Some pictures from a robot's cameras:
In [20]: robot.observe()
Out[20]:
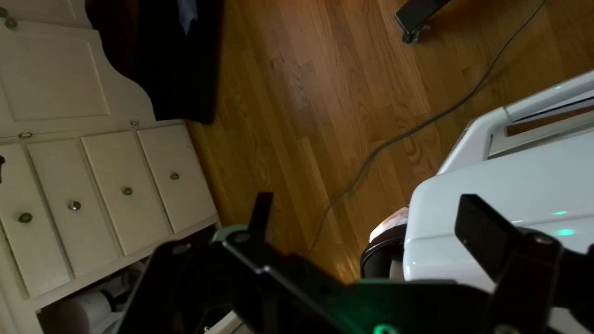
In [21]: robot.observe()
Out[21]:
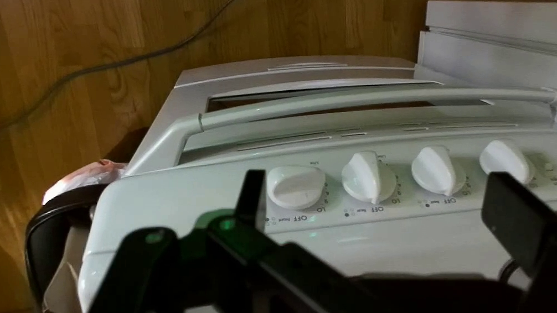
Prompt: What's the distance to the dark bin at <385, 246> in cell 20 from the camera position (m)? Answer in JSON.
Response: {"value_m": 0.70}

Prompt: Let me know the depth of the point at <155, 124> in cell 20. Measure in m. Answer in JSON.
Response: {"value_m": 1.54}

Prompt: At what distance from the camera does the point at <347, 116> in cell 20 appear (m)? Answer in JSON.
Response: {"value_m": 1.25}

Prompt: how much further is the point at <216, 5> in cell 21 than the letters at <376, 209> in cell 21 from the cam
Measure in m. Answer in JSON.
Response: {"value_m": 0.76}

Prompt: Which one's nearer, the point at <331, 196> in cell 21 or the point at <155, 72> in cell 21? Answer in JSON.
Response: {"value": "point at <331, 196> in cell 21"}

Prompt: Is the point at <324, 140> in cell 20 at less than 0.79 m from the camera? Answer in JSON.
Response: {"value": false}

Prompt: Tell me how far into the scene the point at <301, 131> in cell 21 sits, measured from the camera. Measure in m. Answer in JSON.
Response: {"value_m": 0.50}

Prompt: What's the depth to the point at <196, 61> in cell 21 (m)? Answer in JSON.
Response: {"value_m": 1.18}

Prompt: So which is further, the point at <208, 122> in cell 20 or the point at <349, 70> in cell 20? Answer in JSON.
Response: {"value": "point at <208, 122> in cell 20"}

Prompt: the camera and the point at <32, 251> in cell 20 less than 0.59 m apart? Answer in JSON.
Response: {"value": false}

